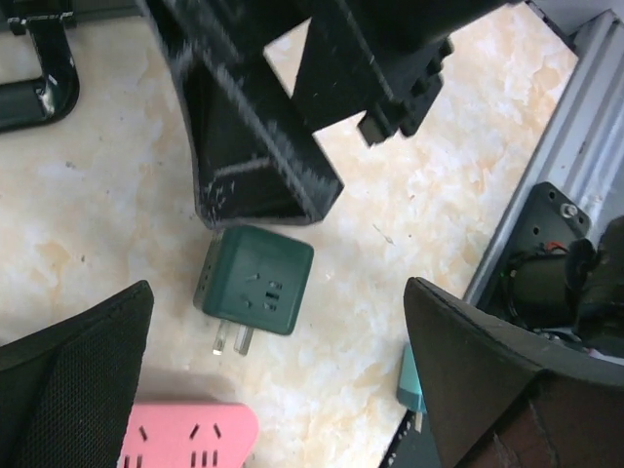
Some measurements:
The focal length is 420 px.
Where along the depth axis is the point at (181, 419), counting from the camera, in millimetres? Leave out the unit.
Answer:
228
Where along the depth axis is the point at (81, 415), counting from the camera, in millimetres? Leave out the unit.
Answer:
88
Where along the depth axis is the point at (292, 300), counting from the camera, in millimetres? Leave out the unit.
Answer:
246
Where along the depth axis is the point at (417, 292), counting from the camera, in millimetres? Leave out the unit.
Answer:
139
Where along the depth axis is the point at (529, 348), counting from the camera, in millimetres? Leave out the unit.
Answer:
90
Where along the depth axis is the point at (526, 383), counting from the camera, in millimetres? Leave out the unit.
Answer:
81
